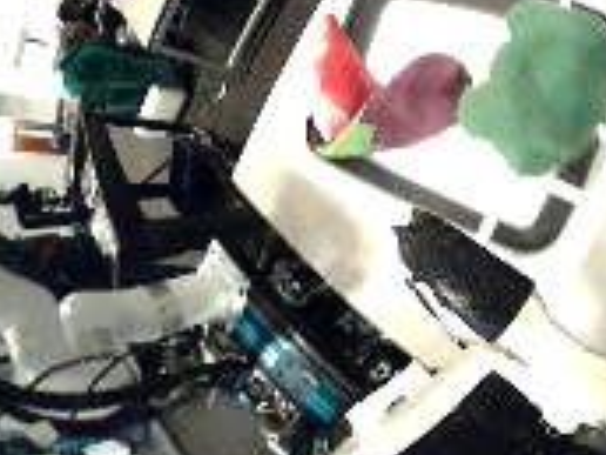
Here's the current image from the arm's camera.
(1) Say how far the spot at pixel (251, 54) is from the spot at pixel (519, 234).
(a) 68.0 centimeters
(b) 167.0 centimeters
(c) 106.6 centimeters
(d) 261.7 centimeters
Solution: (b)
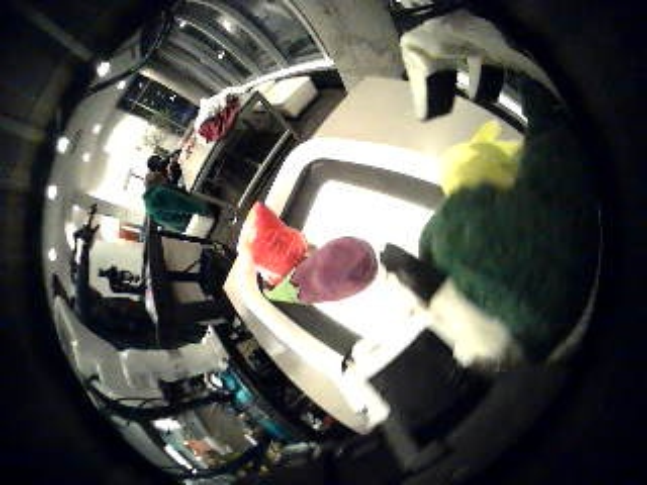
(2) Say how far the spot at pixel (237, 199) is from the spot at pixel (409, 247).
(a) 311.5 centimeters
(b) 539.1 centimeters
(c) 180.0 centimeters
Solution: (c)
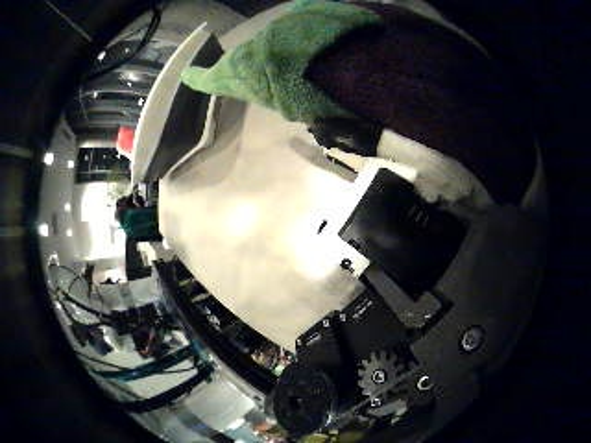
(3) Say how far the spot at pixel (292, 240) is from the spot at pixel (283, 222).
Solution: 2.1 centimeters
